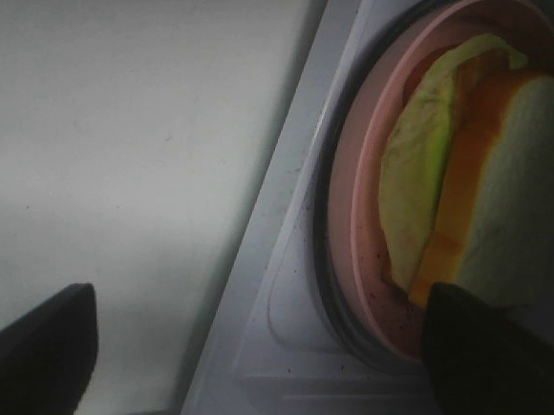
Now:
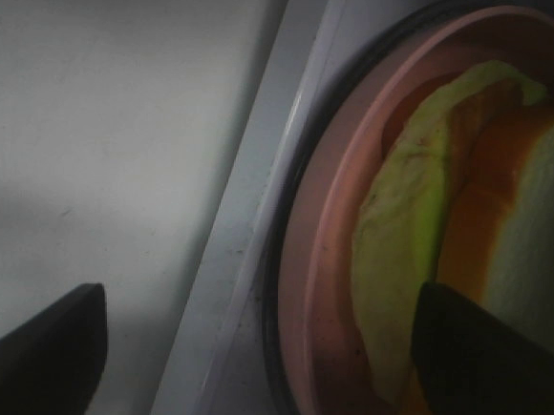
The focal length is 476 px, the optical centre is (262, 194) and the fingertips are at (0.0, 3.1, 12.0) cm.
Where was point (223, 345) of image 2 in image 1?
[282, 240]
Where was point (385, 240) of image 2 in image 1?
[404, 164]
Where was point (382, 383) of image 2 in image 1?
[398, 274]
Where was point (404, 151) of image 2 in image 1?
[421, 97]
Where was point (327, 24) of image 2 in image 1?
[366, 0]
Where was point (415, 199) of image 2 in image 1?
[428, 134]
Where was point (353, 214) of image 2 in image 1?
[382, 144]
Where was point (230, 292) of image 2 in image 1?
[290, 199]
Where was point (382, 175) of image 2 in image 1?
[404, 114]
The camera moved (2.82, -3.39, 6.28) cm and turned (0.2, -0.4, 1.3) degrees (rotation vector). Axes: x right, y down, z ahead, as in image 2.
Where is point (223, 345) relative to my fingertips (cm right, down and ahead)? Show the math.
Same point in image 1: (282, 240)
Lens distortion: small
Without the rotation = (282, 240) rotated by (-0.2, 0.4, -1.3) degrees = (286, 241)
Parallax in y = 241 - 345 = -104 px
Pixels from centre = 241 - 194 = 47 px
Depth = (focal length * move down - pixels from centre * move ahead) / parallax = (476 * (-3.39) - 47 * 6.28) / (-104) = (-1613.64 - 295.16) / (-104) = -1908.8 / (-104) = 18.4 cm
Right of the camera = (x - centre x) * depth / focal length = (223 - 262) * 18.4 / 476 = -1.5 cm
Down from the camera = (y - centre y) * depth / focal length = (345 - 194) * 18.4 / 476 = 5.8 cm
Offset = (right, down, depth) - fingertips = (-1.5, 5.8, 18.4) - (0.0, 3.1, 12.0) = (-1.5, 2.7, 6.4) cm
Between the fingers? no
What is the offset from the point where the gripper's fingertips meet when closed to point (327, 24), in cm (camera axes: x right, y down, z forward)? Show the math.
Same point in image 1: (366, 0)
Lens distortion: small
Without the rotation = (366, 0) rotated by (-0.2, 0.4, -1.3) degrees = (365, -1)
Parallax in x = 365 - 327 = 38 px
Pixels from centre = 365 - 262 = 103 px
Depth = (focal length * move right - pixels from centre * move ahead) / parallax = (476 * 2.82 - 103 * 6.28) / 38 = (1342.32 - 646.84) / 38 = 695.48 / 38 = 18.3 cm
Right of the camera = (x - centre x) * depth / focal length = (327 - 262) * 18.3 / 476 = 2.5 cm
Down from the camera = (y - centre y) * depth / focal length = (24 - 194) * 18.3 / 476 = -6.5 cm
Offset = (right, down, depth) - fingertips = (2.5, -6.5, 18.3) - (0.0, 3.1, 12.0) = (2.5, -9.6, 6.3) cm
Between the fingers? no
